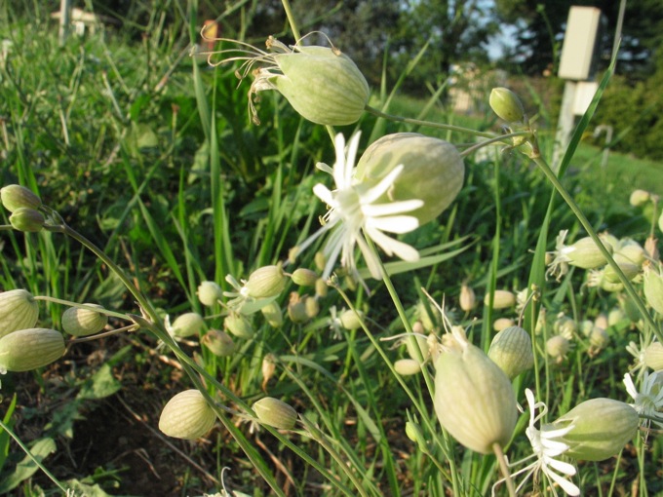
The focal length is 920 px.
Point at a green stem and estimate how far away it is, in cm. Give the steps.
Location: (427, 123)
Opposite edges: (364, 109), (494, 136)
Size in pixels = √((494 - 364)² + (136 - 109)²) = 133 px
True size ≈ 1.9 cm
Depth = focal length · true size / size in pixels = 920 · 1.9 / 133 = 13.1 cm
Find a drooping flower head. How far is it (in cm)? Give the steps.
Location: (303, 79)
Opposite edges: (210, 54), (368, 100)
Size in pixels = √((368 - 210)² + (100 - 54)²) = 165 px
True size ≈ 2.5 cm
Depth = focal length · true size / size in pixels = 920 · 2.5 / 165 = 13.9 cm
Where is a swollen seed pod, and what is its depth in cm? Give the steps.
Location: (474, 398)
Opposite edges: (453, 331), (491, 451)
Size in pixels = √((491 - 453)² + (451 - 331)²) = 126 px
True size ≈ 1.6 cm
Depth = focal length · true size / size in pixels = 920 · 1.6 / 126 = 11.7 cm
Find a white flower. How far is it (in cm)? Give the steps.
Location: (361, 214)
Opposite edges: (335, 136), (380, 277)
Size in pixels = √((380 - 335)² + (277 - 136)²) = 148 px
True size ≈ 1.9 cm
Depth = focal length · true size / size in pixels = 920 · 1.9 / 148 = 11.8 cm
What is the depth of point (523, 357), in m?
0.16
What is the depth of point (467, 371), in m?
0.12
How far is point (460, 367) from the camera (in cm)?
11.7
